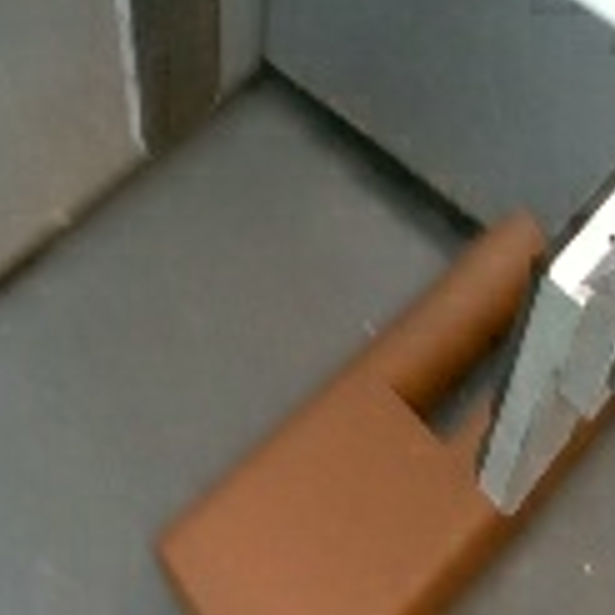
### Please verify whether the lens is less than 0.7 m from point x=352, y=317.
Yep.

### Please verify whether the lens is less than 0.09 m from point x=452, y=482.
Nope.

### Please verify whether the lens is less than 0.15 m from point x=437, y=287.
Nope.

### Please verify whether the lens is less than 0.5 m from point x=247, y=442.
Yep.

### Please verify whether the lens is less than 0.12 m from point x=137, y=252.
Nope.

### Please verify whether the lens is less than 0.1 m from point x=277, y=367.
Nope.

